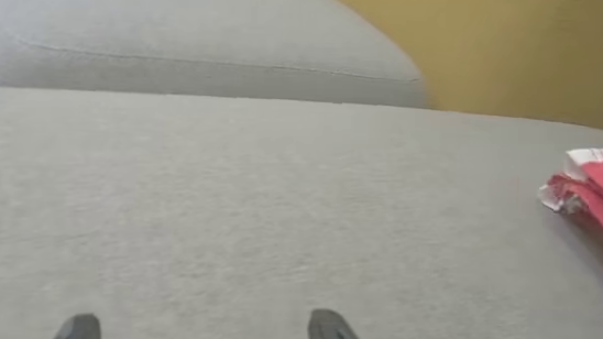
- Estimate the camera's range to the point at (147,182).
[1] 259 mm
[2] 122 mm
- 1
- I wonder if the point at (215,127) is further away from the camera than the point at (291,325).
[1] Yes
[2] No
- 1
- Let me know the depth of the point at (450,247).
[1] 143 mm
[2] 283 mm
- 2
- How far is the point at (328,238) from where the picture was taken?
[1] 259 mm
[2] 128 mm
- 1
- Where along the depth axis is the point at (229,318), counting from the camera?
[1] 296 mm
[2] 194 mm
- 2
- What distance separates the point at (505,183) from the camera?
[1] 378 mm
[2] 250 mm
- 1
